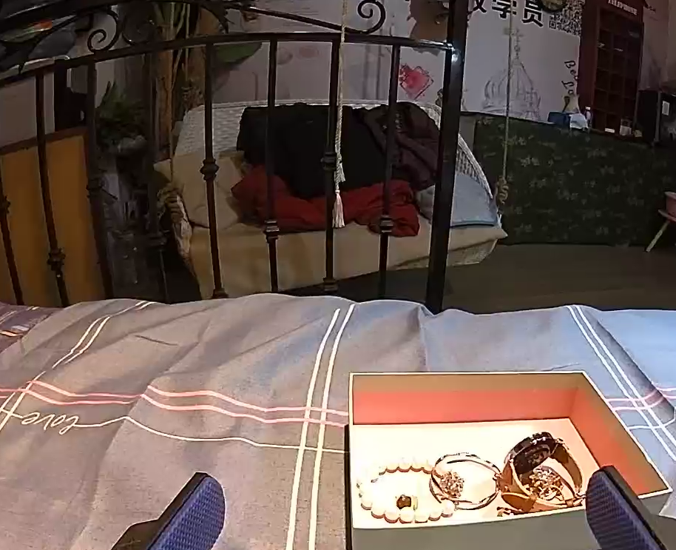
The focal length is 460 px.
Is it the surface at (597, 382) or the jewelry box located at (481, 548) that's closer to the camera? jewelry box located at (481, 548)
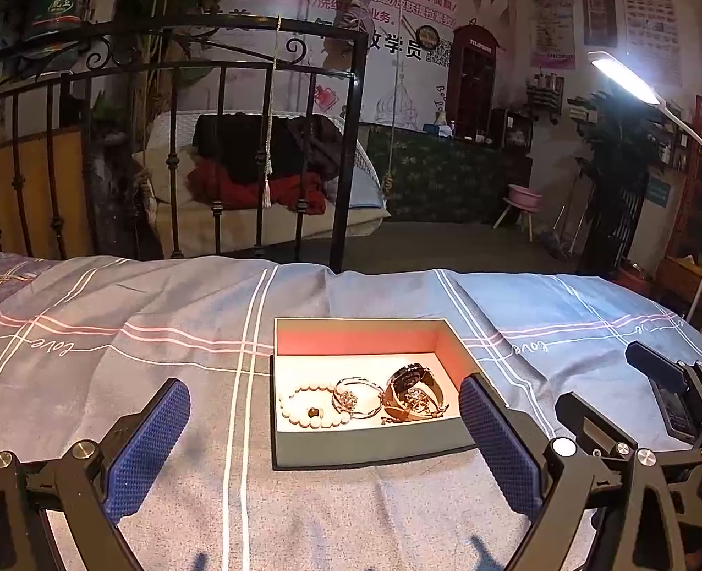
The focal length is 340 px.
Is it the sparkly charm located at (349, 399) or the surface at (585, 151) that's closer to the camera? sparkly charm located at (349, 399)
